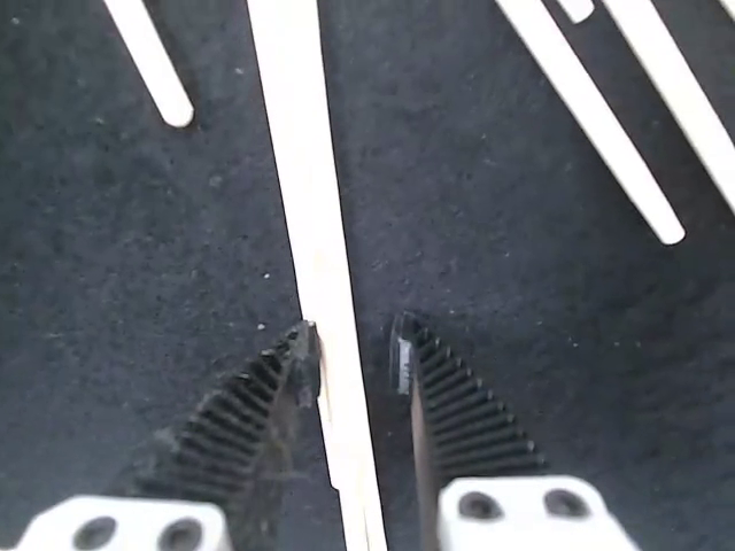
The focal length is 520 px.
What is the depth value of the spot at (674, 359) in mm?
The depth is 134 mm.

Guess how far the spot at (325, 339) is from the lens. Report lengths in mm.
About 124 mm.

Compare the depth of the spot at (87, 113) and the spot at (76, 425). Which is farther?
The more distant is the spot at (76, 425).

